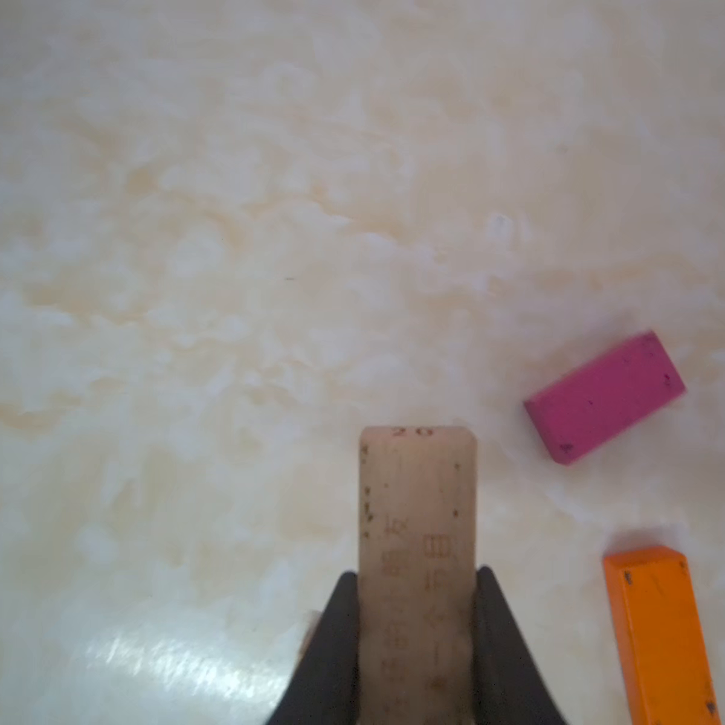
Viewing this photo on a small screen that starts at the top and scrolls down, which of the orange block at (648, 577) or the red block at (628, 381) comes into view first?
the red block

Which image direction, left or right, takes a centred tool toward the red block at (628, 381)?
right

